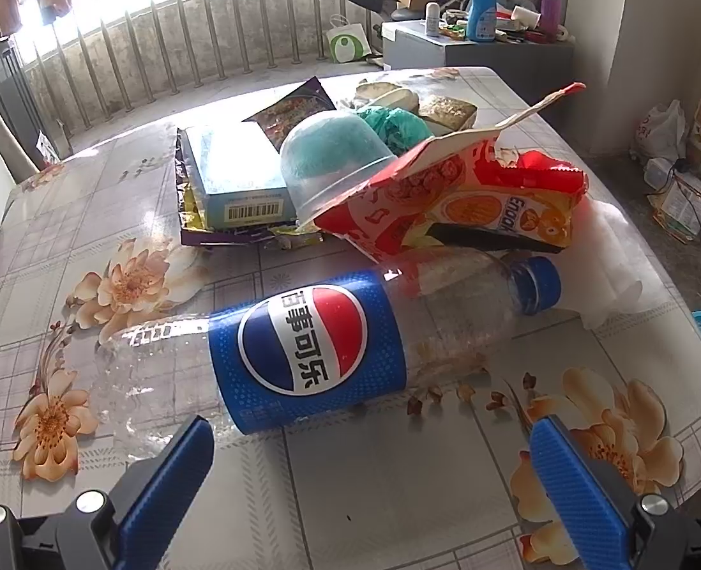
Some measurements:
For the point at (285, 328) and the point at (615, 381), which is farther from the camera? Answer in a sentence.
The point at (615, 381) lies farther out.

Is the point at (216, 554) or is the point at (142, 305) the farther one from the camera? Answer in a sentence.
The point at (142, 305) is further away.

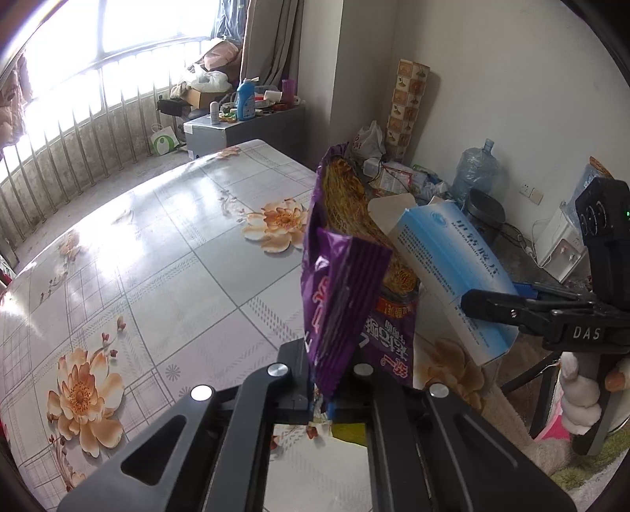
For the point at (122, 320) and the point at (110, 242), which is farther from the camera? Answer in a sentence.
The point at (110, 242) lies farther out.

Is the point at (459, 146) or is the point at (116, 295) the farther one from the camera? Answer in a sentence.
The point at (459, 146) is further away.

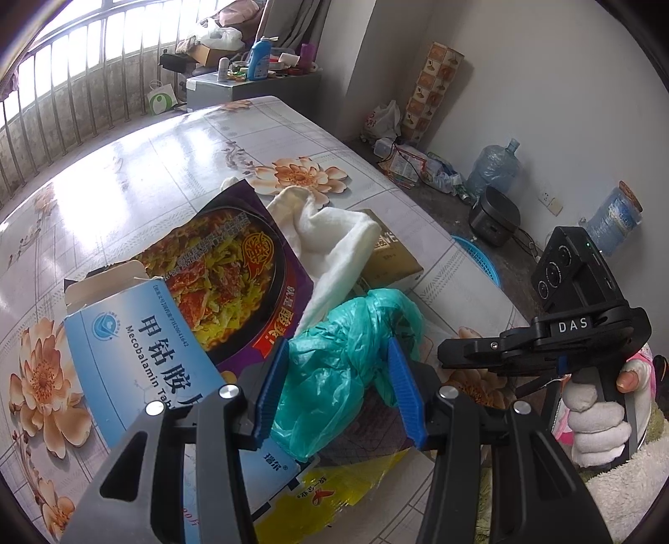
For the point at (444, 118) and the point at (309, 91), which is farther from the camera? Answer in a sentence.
The point at (444, 118) lies farther out.

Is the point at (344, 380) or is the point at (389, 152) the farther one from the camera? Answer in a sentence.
The point at (389, 152) is further away.

